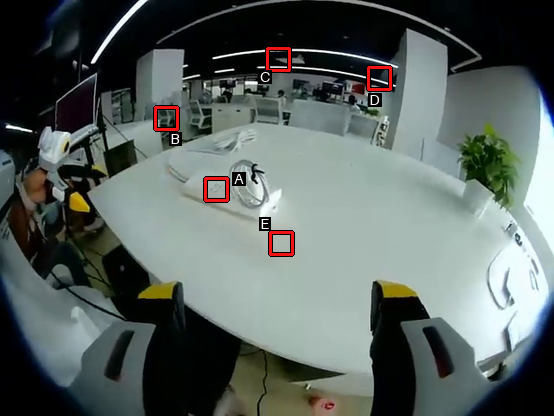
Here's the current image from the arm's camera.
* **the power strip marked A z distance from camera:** 1.2 ft
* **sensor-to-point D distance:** 11.8 ft
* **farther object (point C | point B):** point C
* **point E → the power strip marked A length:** 0.6 ft
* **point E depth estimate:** 0.9 ft
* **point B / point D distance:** 18.7 ft
